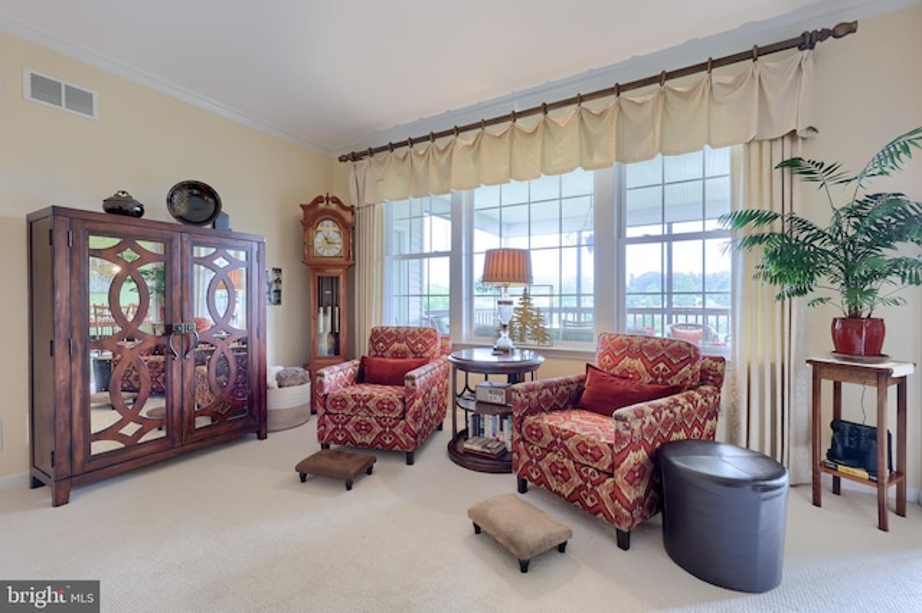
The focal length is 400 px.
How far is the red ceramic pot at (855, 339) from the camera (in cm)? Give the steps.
Edges: (830, 333), (885, 333)
Real span: about 28.2 cm
Span in pixels = 885 - 830 = 55 px
Distance from the camera = focal length * real span / span in pixels = 400 * 28.2 / 55 = 205.1 cm
